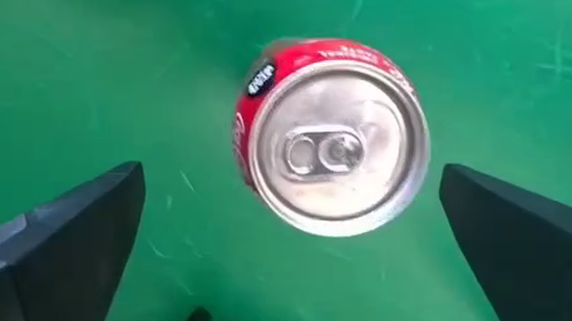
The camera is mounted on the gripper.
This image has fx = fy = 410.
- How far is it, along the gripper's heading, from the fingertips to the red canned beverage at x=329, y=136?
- 15 mm
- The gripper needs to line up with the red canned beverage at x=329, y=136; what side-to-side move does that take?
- 11 mm to the right
